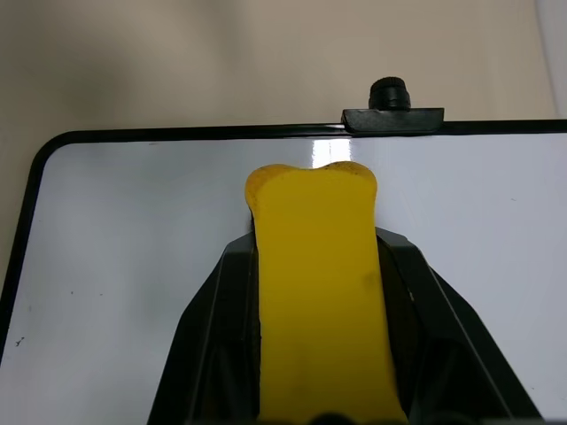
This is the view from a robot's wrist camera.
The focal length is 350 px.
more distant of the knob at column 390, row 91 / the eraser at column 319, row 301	The knob
